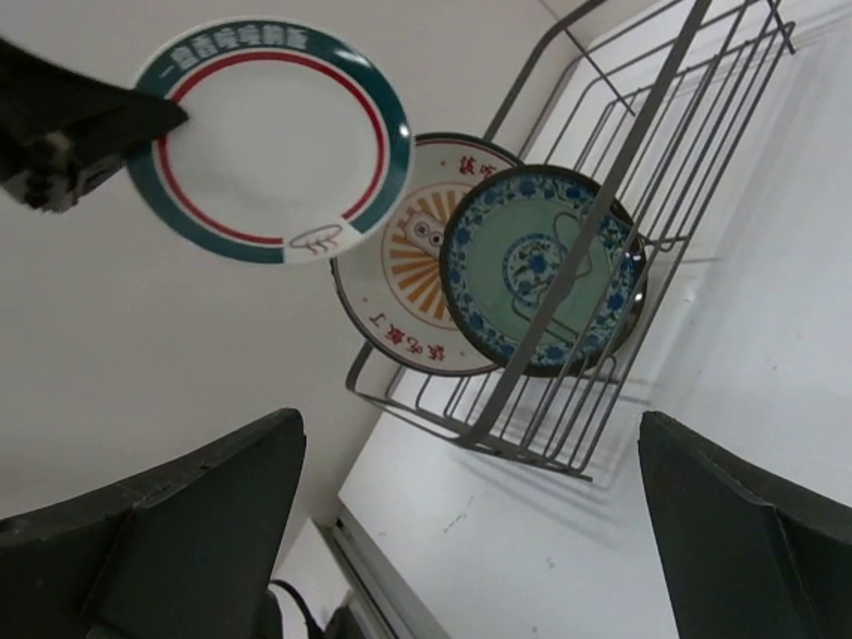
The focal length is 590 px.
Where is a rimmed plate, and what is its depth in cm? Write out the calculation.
Pixel: (287, 165)
Endpoints: (174, 131), (411, 156)
Size in pixels = sqrt((411 - 174)^2 + (156 - 131)^2) = 238 px
Actual size ≈ 15.2 cm
Distance = focal length * actual size / size in pixels = 590 * 15.2 / 238 = 37.7 cm
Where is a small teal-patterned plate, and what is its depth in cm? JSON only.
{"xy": [513, 229], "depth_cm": 41.7}
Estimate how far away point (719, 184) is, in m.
0.433
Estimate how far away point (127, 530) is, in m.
0.078
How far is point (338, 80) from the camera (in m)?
0.393
